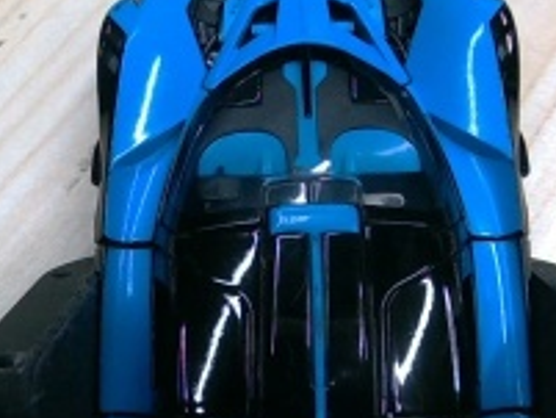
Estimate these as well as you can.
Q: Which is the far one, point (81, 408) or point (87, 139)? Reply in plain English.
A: Depth comparison of point (81, 408) and point (87, 139): the farther is point (87, 139).
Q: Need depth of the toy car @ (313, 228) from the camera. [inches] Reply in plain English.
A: The depth of the toy car @ (313, 228) is 3.0 inches.
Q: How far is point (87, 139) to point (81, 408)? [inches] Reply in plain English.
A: The segment joining point (87, 139) and point (81, 408) has a length of 2.5 inches.
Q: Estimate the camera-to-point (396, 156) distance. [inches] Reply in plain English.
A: The distance from the camera to point (396, 156) is 3.2 inches.
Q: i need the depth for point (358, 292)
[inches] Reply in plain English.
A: The distance between the lens and point (358, 292) is 2.9 inches.
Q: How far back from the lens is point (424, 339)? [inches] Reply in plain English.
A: In this image, the depth of point (424, 339) is roughly 2.9 inches.
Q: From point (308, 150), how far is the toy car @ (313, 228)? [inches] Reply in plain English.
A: Point (308, 150) and the toy car @ (313, 228) are 0.5 inches apart.
